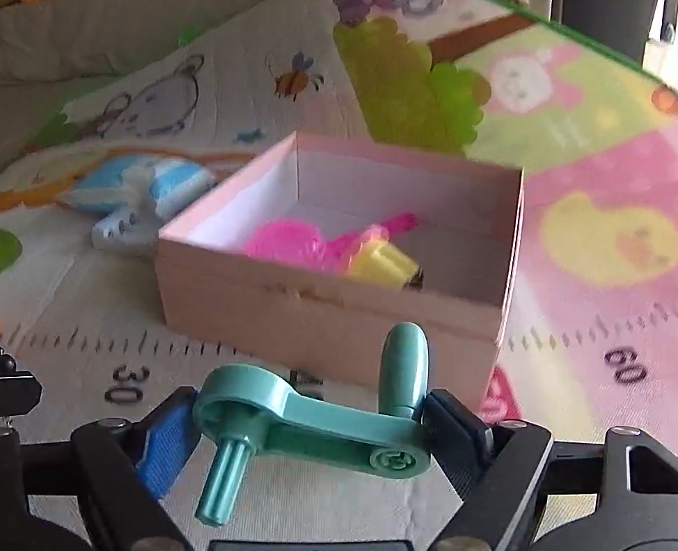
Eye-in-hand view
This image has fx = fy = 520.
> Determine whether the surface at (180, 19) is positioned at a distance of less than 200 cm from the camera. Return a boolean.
true
